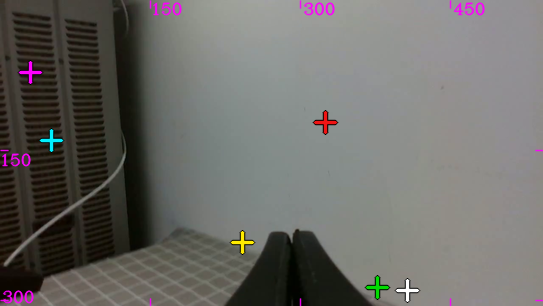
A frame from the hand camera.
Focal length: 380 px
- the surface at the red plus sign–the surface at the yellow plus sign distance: 36.8cm.
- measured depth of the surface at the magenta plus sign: 87.5cm.
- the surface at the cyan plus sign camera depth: 92.9cm.
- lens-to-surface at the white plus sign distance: 10.5cm.
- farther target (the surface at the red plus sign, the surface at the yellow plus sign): The surface at the yellow plus sign.
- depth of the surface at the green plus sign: 64.8cm.
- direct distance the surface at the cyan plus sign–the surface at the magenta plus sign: 16.2cm.
